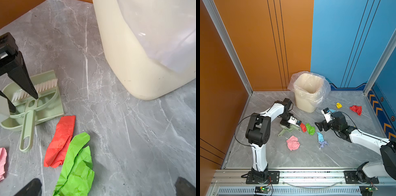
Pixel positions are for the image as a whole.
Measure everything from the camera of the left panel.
The lateral correction needed for the green scrap at column 75, row 174 is to the left.
To reach the red scrap at column 61, row 141, the hand has to go left.
Depth-wise, along the approach, the red scrap at column 61, row 141 lies in front of the fingers by 12.0 cm.
